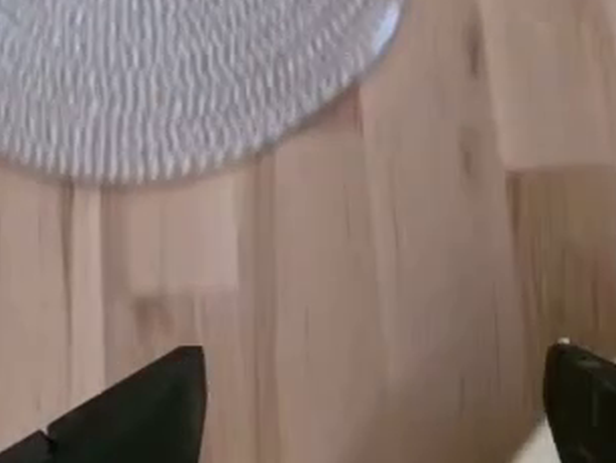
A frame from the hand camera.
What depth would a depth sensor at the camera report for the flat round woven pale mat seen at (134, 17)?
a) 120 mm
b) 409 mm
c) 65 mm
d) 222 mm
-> d) 222 mm
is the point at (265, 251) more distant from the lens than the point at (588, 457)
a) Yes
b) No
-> a) Yes
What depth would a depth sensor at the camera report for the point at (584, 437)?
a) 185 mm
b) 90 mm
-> b) 90 mm
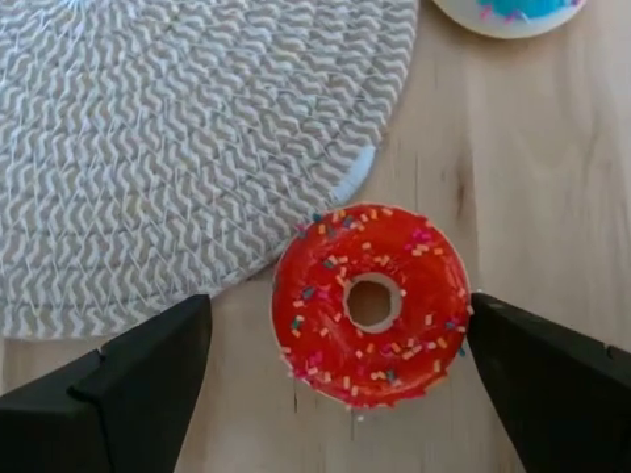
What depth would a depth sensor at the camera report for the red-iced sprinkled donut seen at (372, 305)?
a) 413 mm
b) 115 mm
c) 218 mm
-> b) 115 mm
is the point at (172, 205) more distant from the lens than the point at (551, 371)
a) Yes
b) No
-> a) Yes
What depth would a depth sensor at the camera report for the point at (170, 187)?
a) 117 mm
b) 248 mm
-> a) 117 mm
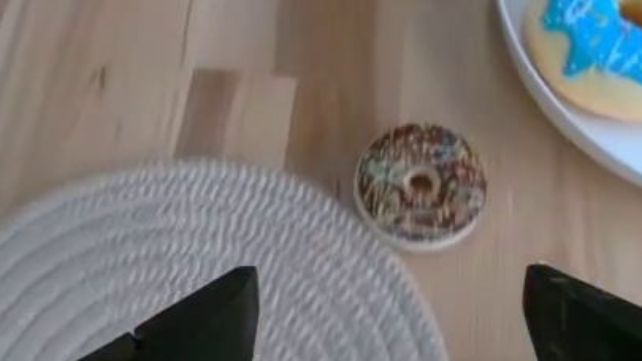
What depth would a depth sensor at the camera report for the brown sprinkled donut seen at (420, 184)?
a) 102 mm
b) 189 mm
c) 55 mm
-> b) 189 mm
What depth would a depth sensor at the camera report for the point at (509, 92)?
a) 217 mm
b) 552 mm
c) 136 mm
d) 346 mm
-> a) 217 mm
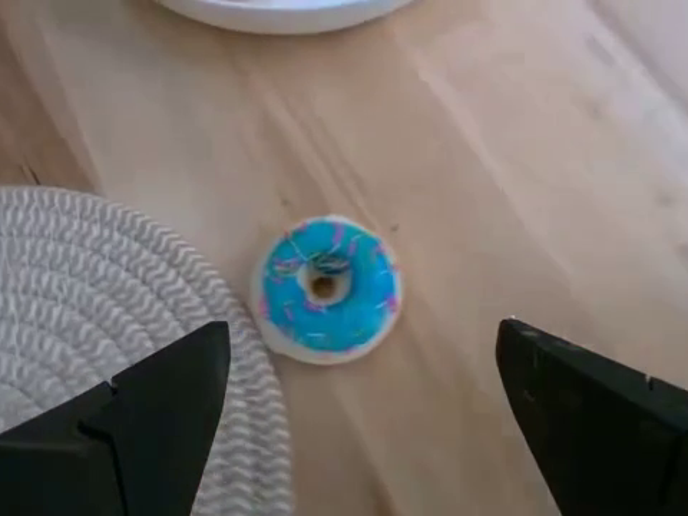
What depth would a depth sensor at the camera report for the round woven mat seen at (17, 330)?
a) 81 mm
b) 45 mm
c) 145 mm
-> c) 145 mm
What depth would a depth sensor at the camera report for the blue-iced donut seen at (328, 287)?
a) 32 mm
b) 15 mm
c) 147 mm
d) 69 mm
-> c) 147 mm
